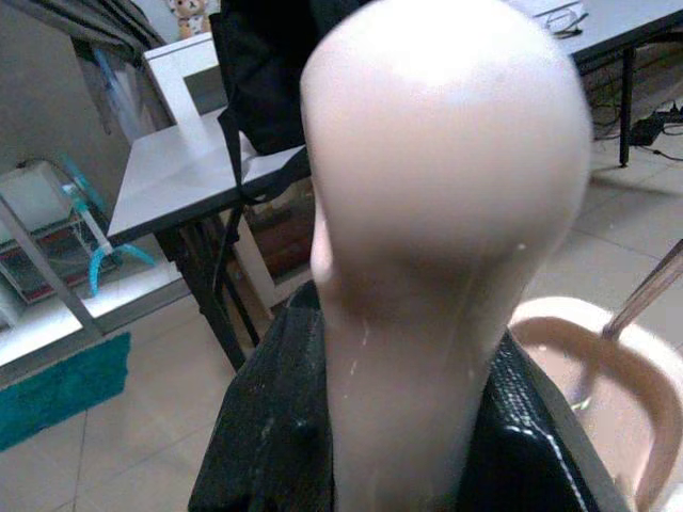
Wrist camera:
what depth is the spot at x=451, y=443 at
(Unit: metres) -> 0.060 metres
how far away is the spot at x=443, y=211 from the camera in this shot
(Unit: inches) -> 2.6 inches
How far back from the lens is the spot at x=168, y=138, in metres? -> 0.935 metres
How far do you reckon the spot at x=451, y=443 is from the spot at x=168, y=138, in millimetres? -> 999 millimetres
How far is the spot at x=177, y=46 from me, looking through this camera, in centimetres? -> 104.7 centimetres
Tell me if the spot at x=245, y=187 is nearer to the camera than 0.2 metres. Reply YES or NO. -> NO
